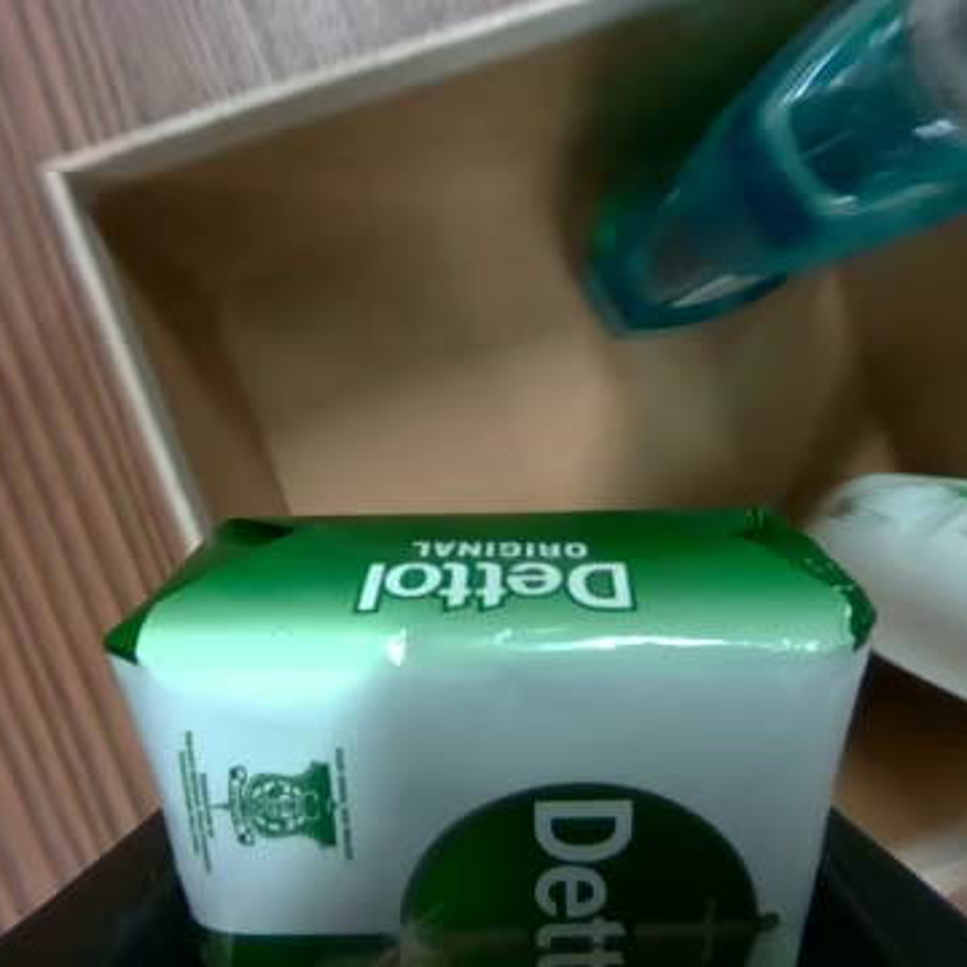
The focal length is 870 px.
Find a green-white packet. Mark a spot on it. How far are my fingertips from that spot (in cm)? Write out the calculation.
Where the fingertips would meet: at (519, 801), depth ~ 9.5 cm
Green-white packet: at (490, 715), depth ~ 6.2 cm
Forward = object depth - fingertip depth = 6.2 - 9.5 = -3.3 cm
Right of the fingertips ~ -0.2 cm
Down from the fingertips ~ -1.8 cm
Distance = sqrt(forward**2 + right**2 + down**2) = sqrt((-3.3)**2 + (-0.2)**2 + (-1.8)**2) = 3.8 cm
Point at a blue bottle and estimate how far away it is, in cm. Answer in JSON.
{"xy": [901, 111], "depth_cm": 12.6}
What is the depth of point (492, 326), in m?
0.260
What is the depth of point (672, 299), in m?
0.212
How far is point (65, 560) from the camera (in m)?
0.249
